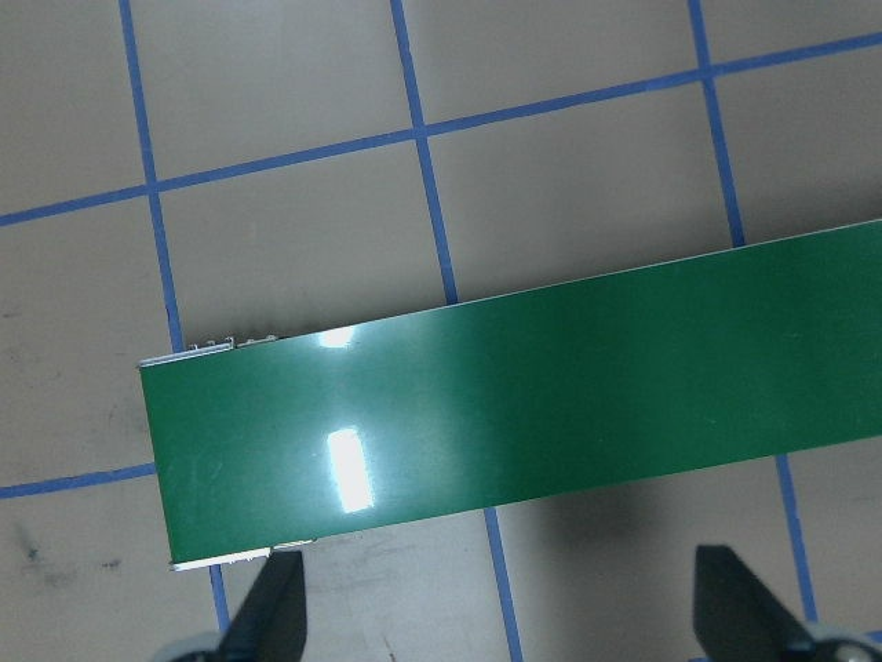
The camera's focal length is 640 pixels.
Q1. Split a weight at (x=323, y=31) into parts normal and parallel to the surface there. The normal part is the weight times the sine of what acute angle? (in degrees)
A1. ~90 deg

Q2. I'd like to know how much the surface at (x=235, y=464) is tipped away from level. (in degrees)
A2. ~0 deg

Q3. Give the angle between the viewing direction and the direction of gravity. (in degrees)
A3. ~5 deg

